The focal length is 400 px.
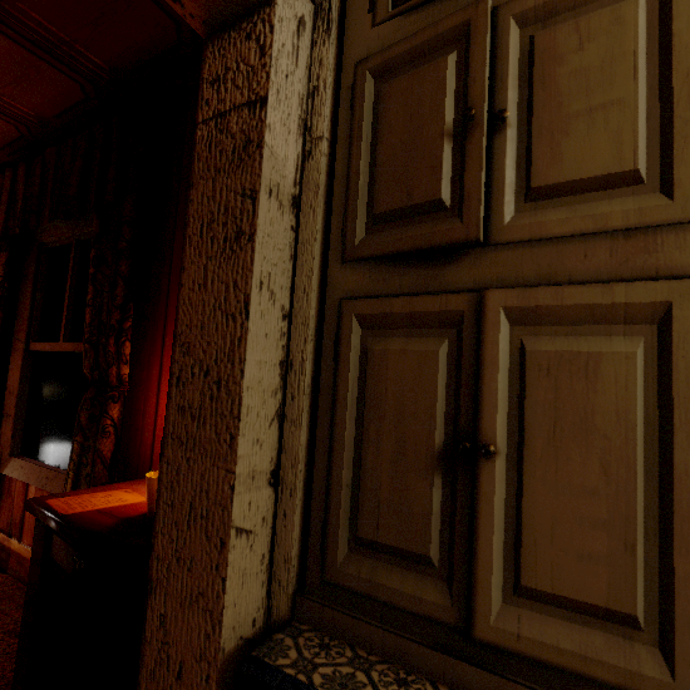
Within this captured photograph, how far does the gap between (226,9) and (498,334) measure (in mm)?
915

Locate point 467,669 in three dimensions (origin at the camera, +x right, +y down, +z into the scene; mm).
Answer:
(202, 541, 671)

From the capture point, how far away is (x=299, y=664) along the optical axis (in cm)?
70

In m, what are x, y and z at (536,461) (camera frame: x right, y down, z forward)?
(0.31, 0.19, 0.66)

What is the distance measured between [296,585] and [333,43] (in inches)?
49.6

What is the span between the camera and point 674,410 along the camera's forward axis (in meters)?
0.60

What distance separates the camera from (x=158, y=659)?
79 cm

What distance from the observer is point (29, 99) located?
239 centimetres

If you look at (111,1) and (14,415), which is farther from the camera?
(14,415)

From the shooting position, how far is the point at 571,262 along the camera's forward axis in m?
0.69

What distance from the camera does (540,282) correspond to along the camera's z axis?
2.33 feet

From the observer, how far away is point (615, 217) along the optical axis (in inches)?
26.2

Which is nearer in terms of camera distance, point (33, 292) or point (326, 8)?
point (326, 8)

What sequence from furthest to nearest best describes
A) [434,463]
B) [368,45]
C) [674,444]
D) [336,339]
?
[368,45], [336,339], [434,463], [674,444]

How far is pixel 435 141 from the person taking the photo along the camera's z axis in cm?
80

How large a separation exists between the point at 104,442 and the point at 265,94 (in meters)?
1.69

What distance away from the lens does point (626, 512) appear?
601 mm

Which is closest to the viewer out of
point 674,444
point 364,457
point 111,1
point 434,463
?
point 674,444

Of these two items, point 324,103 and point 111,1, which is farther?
point 111,1

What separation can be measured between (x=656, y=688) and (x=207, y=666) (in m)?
0.71

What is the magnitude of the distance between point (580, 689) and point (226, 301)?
0.88 metres

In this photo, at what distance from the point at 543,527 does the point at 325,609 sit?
18.1 inches

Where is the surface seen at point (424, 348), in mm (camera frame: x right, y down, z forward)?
(151, 7, 782)
